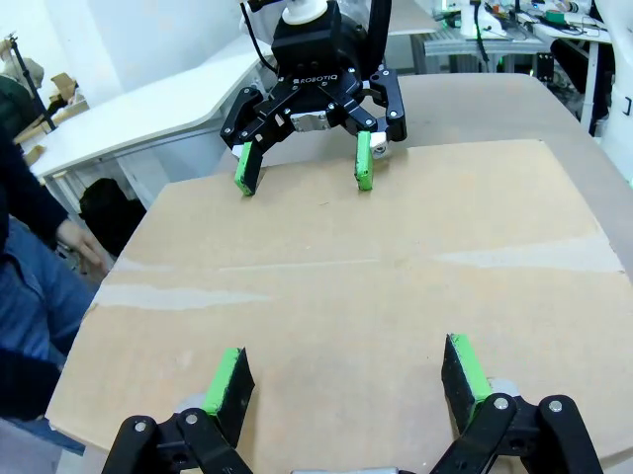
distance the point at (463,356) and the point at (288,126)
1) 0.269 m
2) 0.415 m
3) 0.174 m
1) 0.269 m

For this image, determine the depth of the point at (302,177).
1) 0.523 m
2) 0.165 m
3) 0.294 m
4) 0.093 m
3) 0.294 m

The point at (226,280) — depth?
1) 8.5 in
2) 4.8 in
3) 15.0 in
1) 8.5 in

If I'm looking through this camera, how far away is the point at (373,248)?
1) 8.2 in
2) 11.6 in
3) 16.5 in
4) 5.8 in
1) 8.2 in

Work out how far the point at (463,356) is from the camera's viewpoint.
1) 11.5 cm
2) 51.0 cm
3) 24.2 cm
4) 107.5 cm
1) 11.5 cm

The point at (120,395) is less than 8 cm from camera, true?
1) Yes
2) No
2) No

